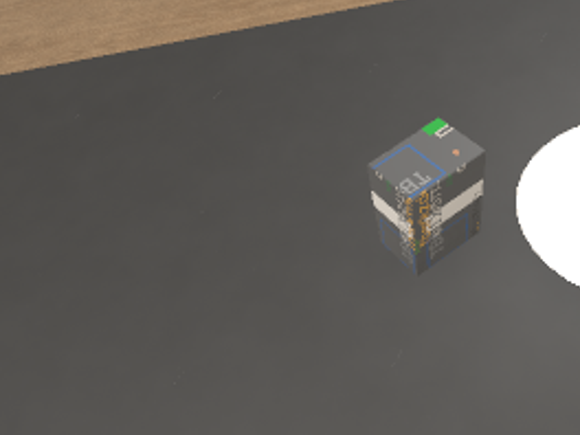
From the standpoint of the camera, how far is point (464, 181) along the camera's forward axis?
0.42m

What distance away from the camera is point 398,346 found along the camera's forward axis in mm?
422

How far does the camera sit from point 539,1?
67.5cm

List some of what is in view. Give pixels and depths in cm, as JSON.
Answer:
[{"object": "box", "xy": [429, 194], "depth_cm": 40.4}]

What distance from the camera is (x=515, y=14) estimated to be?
26.36 inches

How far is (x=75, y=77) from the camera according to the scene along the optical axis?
804 mm

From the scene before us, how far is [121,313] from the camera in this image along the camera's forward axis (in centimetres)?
51.6
